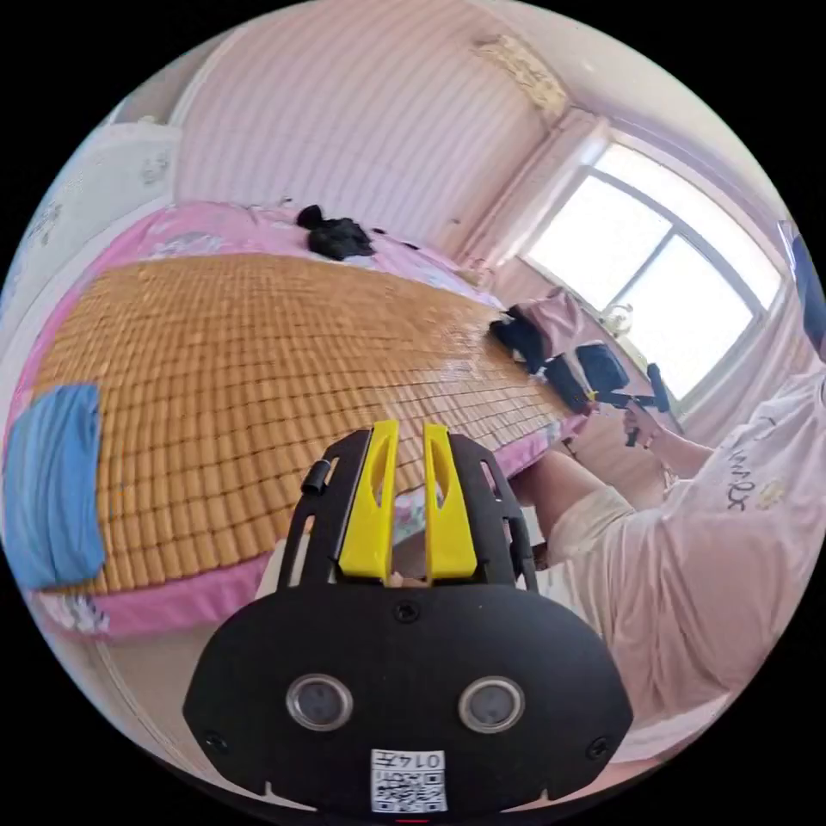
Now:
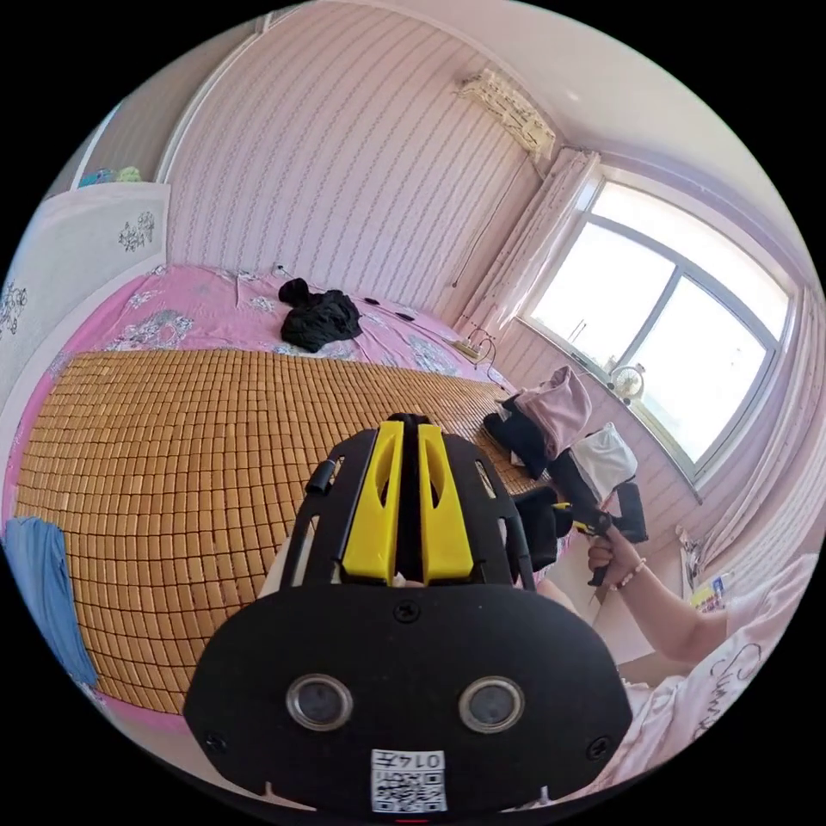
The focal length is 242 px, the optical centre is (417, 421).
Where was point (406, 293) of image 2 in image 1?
[410, 226]
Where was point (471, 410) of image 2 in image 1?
[478, 319]
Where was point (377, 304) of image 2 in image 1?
[384, 233]
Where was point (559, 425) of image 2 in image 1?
[555, 330]
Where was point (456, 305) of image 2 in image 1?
[457, 240]
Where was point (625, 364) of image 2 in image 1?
[615, 303]
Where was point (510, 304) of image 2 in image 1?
[510, 242]
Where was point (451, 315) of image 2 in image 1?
[452, 249]
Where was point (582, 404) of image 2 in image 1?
[575, 318]
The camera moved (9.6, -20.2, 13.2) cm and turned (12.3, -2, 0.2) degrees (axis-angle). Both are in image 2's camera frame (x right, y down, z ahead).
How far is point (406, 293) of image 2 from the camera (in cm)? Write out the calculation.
In image 1: (410, 226)
Lens distortion: too large to triangulate
Estimated depth ~ 197.7 cm
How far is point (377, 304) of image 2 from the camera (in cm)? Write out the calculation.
In image 1: (384, 233)
Lens distortion: too large to triangulate
Estimated depth ~ 157.9 cm
